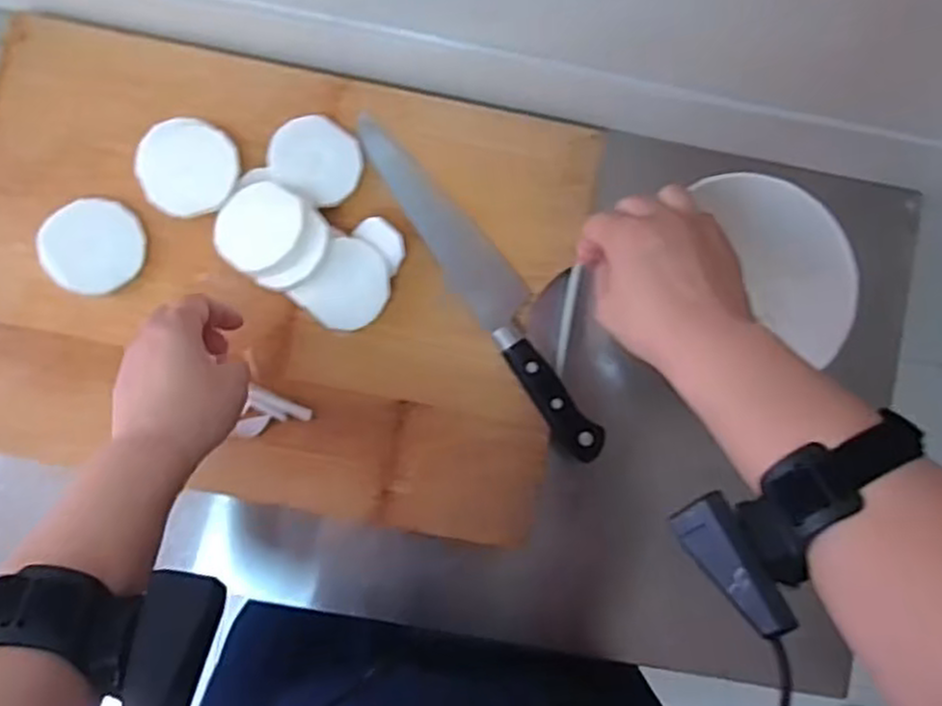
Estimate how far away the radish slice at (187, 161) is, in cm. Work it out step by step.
Opposite edges: (134, 167), (240, 167)
Real size across the line of sight: about 7.7 cm
Size in the image = 240 - 134 = 106 px
Focal length: about 770 px
Distance from the camera = focal length * real size / size in the image = 770 * 7.7 / 106 = 55.9 cm
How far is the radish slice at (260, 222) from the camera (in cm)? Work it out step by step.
Opposite edges: (293, 192), (231, 267)
Real size across the line of sight: about 6.8 cm
Size in the image = sqrt((293 - 231)^2 + (267 - 192)^2) = 97 px
Distance from the camera = focal length * real size / size in the image = 770 * 6.8 / 97 = 54.0 cm
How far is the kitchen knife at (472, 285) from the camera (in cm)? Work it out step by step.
Opposite edges: (370, 119), (598, 456)
Real size across the line of sight: about 29.6 cm
Size in the image = sqrt((598 - 370)^2 + (456 - 119)^2) = 407 px
Distance from the camera = focal length * real size / size in the image = 770 * 29.6 / 407 = 56.0 cm
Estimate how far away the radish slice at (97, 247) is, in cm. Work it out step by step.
Opposite edges: (35, 247), (147, 247)
Real size across the line of sight: about 7.9 cm
Size in the image = 147 - 35 = 112 px
Distance from the camera = focal length * real size / size in the image = 770 * 7.9 / 112 = 54.3 cm
